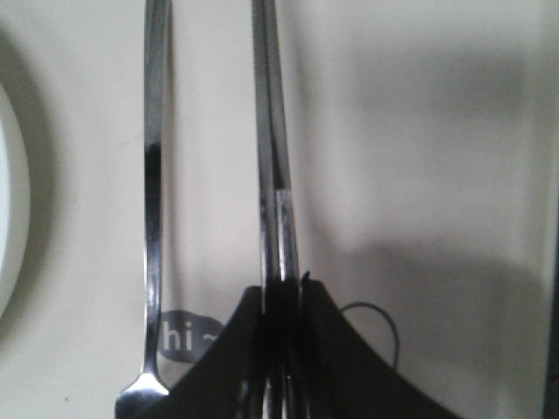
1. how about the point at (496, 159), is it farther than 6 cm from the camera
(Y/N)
Y
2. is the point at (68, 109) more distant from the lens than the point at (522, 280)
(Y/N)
Y
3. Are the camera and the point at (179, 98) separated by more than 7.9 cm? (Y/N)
Y
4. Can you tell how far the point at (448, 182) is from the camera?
14.3 cm
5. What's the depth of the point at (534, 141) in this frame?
13.7 cm
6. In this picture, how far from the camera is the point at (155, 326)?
16.0 cm
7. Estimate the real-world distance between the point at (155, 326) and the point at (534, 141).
14.4 cm
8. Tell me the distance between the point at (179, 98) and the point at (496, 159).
11.2 cm
